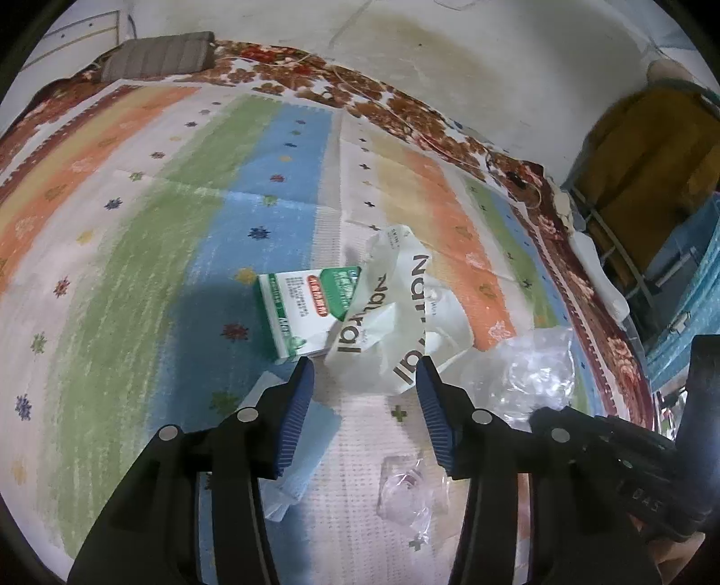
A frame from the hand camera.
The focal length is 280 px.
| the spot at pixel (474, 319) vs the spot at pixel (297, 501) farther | spot at pixel (474, 319) |
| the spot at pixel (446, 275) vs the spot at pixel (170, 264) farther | spot at pixel (446, 275) |
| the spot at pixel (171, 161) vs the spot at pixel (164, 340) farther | spot at pixel (171, 161) |
